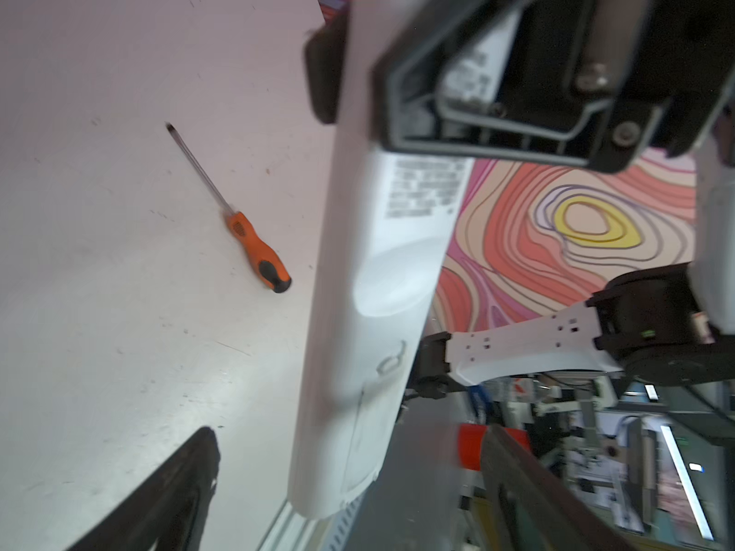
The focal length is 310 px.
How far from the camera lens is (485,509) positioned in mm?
840

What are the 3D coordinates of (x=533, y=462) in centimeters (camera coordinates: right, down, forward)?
(4.1, 4.3, 8.0)

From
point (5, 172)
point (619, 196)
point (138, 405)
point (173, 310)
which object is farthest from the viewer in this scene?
point (619, 196)

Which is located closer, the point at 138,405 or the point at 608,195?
the point at 138,405

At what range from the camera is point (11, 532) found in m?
0.18

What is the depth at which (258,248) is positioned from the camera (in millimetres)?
346

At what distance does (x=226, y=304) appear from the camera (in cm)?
32.6

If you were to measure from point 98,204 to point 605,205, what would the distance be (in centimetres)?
75.2

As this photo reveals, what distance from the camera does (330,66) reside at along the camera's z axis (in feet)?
0.20

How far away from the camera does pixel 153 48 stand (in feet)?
0.97

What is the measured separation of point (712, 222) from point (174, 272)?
407 millimetres

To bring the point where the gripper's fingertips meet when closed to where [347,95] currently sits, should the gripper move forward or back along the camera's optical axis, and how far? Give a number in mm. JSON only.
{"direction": "back", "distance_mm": 34}

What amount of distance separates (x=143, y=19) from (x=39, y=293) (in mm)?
265

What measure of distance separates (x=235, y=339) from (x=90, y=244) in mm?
152

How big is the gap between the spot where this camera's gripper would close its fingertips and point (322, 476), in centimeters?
3.2

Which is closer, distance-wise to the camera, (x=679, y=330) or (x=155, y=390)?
(x=155, y=390)

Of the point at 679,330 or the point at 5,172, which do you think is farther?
the point at 679,330

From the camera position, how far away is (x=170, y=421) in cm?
26.4

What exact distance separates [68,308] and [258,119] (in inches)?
11.77

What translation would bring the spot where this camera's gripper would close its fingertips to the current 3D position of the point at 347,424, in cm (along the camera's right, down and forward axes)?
(-0.1, -0.1, 1.4)

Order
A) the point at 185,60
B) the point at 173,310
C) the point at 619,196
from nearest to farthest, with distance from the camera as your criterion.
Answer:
the point at 173,310 → the point at 185,60 → the point at 619,196

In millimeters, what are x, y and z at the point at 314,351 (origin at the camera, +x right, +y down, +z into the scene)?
(-17, 22, 94)

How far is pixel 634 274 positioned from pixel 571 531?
1.156ft

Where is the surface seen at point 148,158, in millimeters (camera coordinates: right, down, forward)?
(-207, -103, 278)

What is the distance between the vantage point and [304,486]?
4.71 inches

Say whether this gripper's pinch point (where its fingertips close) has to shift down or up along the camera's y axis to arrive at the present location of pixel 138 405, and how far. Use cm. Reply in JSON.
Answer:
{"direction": "down", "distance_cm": 5.1}

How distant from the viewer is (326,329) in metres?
0.09
